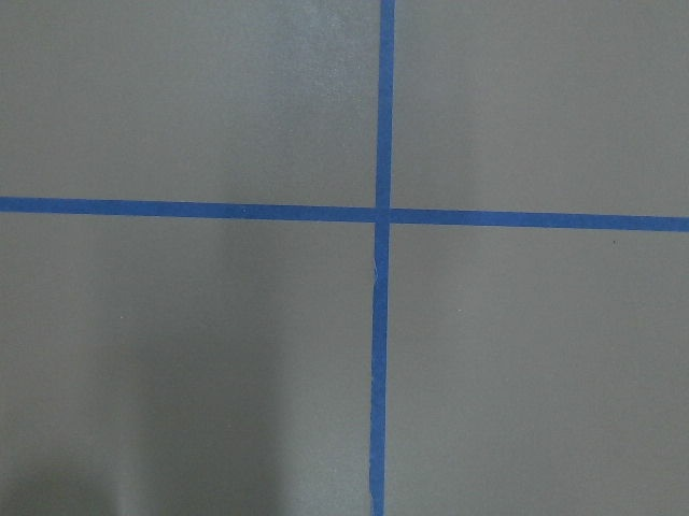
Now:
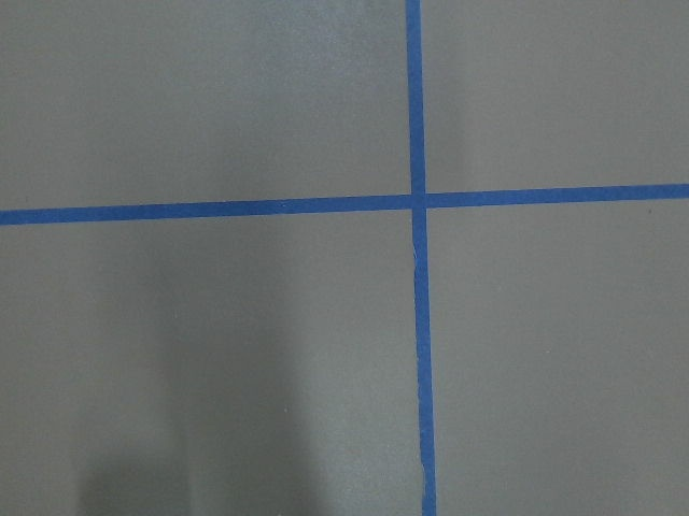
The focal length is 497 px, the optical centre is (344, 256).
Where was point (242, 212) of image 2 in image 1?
[201, 214]
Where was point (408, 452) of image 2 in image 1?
[356, 478]
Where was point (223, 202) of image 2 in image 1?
[182, 203]
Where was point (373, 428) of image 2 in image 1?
[320, 450]
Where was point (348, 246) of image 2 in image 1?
[307, 257]
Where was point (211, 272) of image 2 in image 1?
[163, 274]
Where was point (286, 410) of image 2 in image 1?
[231, 425]
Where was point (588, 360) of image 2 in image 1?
[548, 391]
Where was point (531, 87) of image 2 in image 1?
[500, 111]
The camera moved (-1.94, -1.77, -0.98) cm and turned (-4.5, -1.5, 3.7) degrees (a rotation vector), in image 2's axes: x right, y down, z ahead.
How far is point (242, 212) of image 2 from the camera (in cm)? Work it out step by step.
In image 1: (201, 214)
Lens distortion: small
Corrected for the turn = (201, 214) rotated by (4.5, 1.5, -3.7) degrees = (210, 184)
Parallax in x = 210 − 242 = -32 px
Pixels from centre = 210 − 344 = -134 px
Depth = (focal length × move right − pixels from centre × move ahead) ÷ parallax = (497 × (-1.94) − (-134) × (-0.98)) ÷ (-32) = (-964.18 − 131.32) ÷ (-32) = -1095.5 ÷ (-32) = 34.2 cm
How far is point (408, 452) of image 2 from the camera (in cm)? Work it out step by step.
In image 1: (356, 478)
Lens distortion: small
Corrected for the turn = (356, 478) rotated by (4.5, 1.5, -3.7) degrees = (381, 431)
Parallax in x = 381 − 408 = -27 px
Pixels from centre = 381 − 344 = 37 px
Depth = (focal length × move right − pixels from centre × move ahead) ÷ parallax = (497 × (-1.94) − 37 × (-0.98)) ÷ (-27) = (-964.18 − (-36.26)) ÷ (-27) = -927.92 ÷ (-27) = 34.4 cm
